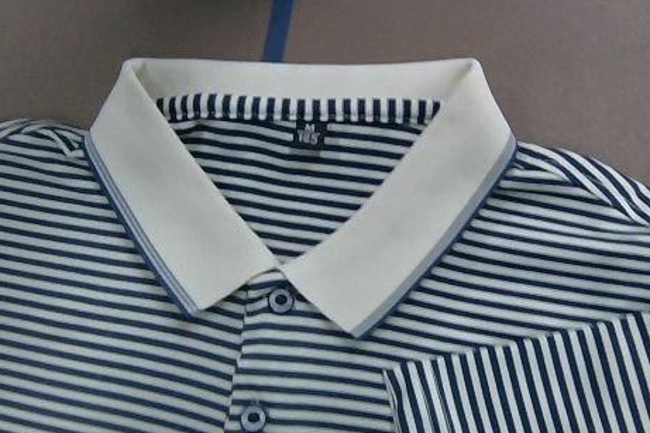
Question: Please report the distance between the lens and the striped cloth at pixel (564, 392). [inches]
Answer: 10.5 inches.

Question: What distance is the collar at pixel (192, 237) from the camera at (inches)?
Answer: 11.1 inches.

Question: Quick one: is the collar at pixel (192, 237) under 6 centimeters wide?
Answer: No.

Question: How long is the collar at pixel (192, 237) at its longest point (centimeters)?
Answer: 16.2 centimeters.

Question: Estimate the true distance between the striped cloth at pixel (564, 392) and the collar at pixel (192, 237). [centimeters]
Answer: 17.0 centimeters.

